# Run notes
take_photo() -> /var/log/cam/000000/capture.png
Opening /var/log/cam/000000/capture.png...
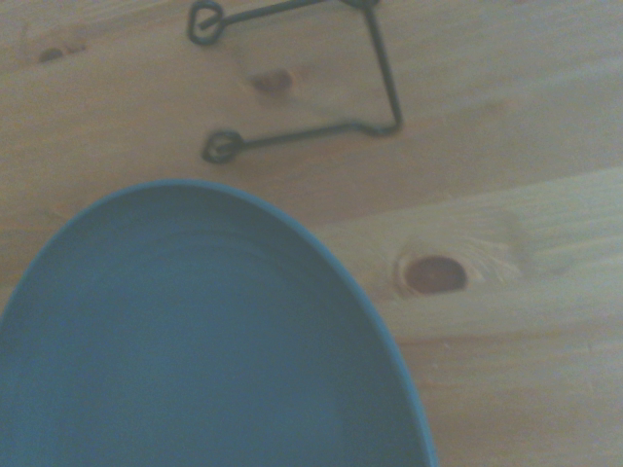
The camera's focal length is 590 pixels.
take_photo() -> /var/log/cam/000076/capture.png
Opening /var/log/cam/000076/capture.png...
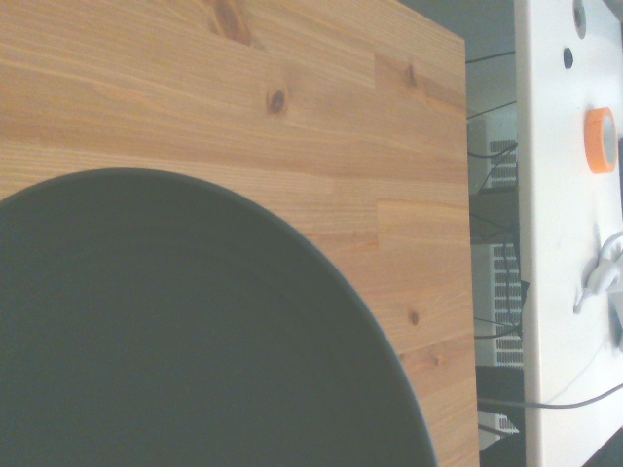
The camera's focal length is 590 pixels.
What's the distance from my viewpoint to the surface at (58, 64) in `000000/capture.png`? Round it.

15 inches.

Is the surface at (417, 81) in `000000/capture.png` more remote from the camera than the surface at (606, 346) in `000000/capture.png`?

Yes.

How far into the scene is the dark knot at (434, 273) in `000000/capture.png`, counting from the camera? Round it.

12 inches.

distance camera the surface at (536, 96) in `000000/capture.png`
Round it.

12 inches.

